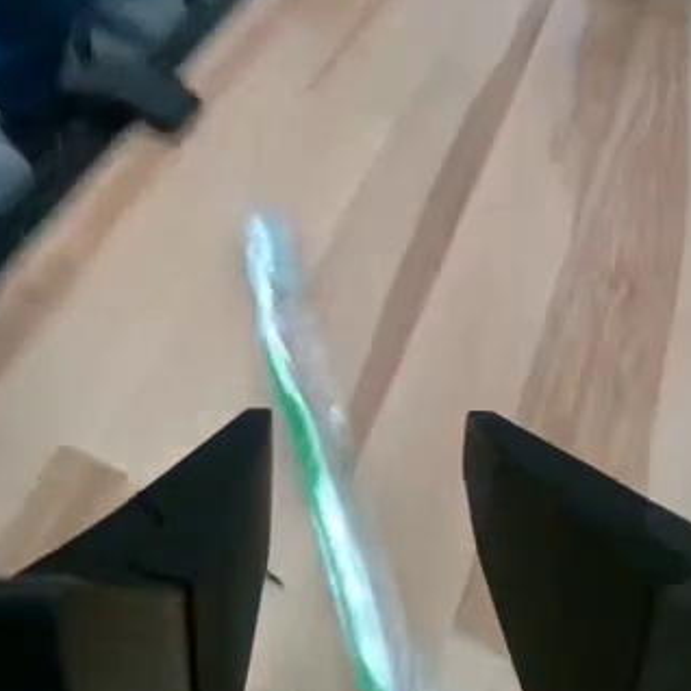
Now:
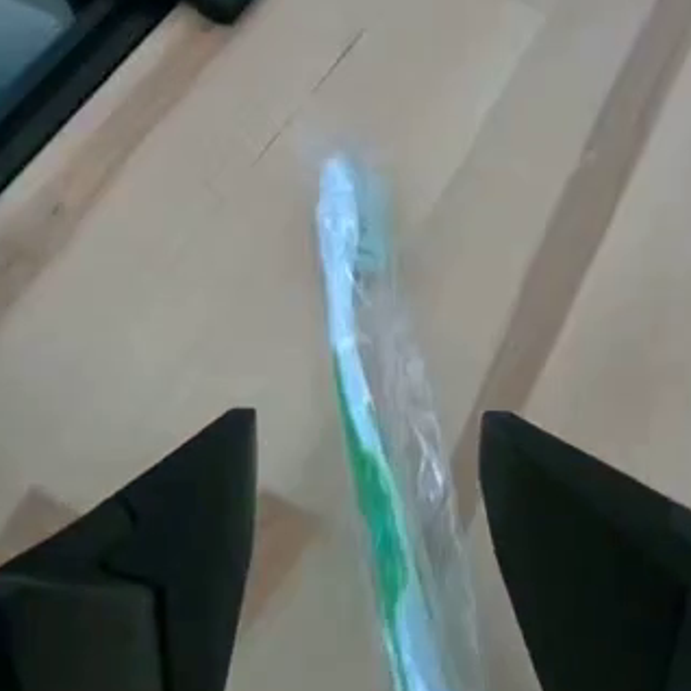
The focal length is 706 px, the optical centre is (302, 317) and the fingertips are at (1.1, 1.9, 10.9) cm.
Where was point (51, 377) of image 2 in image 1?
[67, 374]
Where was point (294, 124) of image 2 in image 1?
[224, 198]
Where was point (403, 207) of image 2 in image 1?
[303, 248]
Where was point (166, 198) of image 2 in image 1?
[137, 252]
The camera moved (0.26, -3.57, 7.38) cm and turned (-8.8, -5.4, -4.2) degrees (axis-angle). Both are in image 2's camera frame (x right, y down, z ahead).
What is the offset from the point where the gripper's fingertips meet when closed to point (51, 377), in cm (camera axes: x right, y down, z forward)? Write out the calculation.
Same point in image 1: (67, 374)
Lens distortion: small
With the camera's turn undone = (67, 374) rotated by (8.8, 5.4, 4.2) degrees = (139, 251)
Parallax in y = 251 - 377 = -126 px
Pixels from centre = 251 - 317 = -66 px
Depth = (focal length * move down - pixels from centre * move ahead) / parallax = (706 * (-3.57) - (-66) * 7.38) / (-126) = (-2520.42 - (-487.08)) / (-126) = -2033.34 / (-126) = 16.1 cm
Right of the camera = (x - centre x) * depth / focal length = (51 - 302) * 16.1 / 706 = -5.7 cm
Down from the camera = (y - centre y) * depth / focal length = (377 - 317) * 16.1 / 706 = 1.4 cm
From the fingertips = (right, down, depth) - fingertips = (-5.7, 1.4, 16.1) - (1.1, 1.9, 10.9) = (-6.8, -0.5, 5.2) cm
Between the fingers? no
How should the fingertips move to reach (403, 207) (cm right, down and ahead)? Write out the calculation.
Same point in image 1: (303, 248)
Lens distortion: small
With the camera's turn undone = (303, 248) rotated by (8.8, 5.4, 4.2) degrees = (380, 138)
Parallax in y = 138 - 207 = -69 px
Pixels from centre = 138 - 317 = -179 px
Depth = (focal length * move down - pixels from centre * move ahead) / parallax = (706 * (-3.57) - (-179) * 7.38) / (-69) = (-2520.42 - (-1321.02)) / (-69) = -1199.4 / (-69) = 17.4 cm
Right of the camera = (x - centre x) * depth / focal length = (403 - 302) * 17.4 / 706 = 2.5 cm
Down from the camera = (y - centre y) * depth / focal length = (207 - 317) * 17.4 / 706 = -2.7 cm
From the fingertips = (right, down, depth) - fingertips = (2.5, -2.7, 17.4) - (1.1, 1.9, 10.9) = (1.4, -4.6, 6.5) cm
Between the fingers? no
